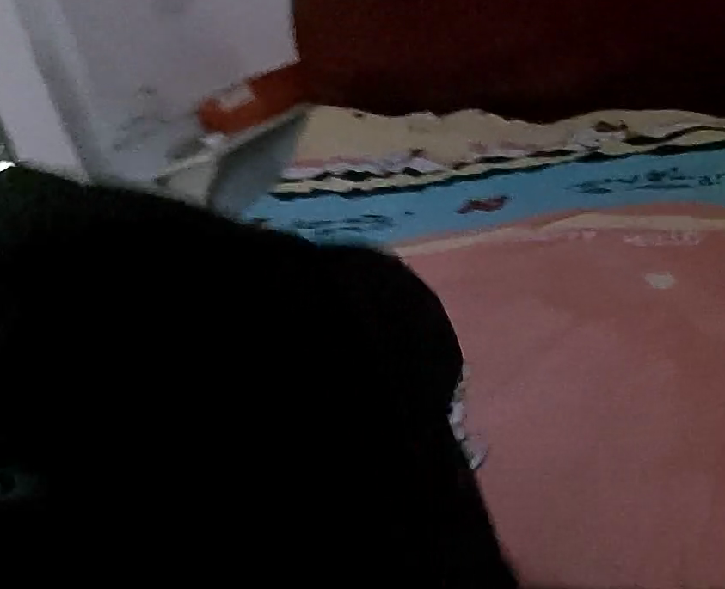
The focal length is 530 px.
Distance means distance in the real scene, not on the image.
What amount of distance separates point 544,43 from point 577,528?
1174mm

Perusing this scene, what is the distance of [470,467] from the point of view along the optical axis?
38.3 centimetres

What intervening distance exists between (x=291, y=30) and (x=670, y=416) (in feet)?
4.903

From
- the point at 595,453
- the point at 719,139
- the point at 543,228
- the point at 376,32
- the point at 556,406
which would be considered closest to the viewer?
the point at 595,453

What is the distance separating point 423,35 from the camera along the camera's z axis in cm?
125.5

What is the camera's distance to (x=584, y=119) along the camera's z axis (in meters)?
1.133

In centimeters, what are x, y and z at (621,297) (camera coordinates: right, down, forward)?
(27.4, -0.7, 52.1)

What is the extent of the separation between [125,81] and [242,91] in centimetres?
31.7

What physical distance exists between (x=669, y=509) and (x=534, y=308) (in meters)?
0.286

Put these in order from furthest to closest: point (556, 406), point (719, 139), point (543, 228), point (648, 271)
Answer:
point (719, 139), point (543, 228), point (648, 271), point (556, 406)

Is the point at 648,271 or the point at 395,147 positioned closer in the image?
the point at 648,271

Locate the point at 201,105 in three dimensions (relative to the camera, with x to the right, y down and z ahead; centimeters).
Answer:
(-46.0, -57.3, 144.5)

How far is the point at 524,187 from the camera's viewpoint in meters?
0.874

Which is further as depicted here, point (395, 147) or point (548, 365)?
point (395, 147)

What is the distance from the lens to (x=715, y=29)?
0.934 metres

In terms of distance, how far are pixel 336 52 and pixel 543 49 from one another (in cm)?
55.1

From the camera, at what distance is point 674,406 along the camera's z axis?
1.216 ft

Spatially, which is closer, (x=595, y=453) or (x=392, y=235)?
(x=595, y=453)

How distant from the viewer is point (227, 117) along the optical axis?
1397 mm

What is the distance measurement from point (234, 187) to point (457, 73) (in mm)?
662

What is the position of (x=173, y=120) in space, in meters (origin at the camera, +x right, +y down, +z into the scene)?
(-0.520, -0.510, 1.378)

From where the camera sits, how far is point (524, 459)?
374 mm

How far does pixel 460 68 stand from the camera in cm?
125.0
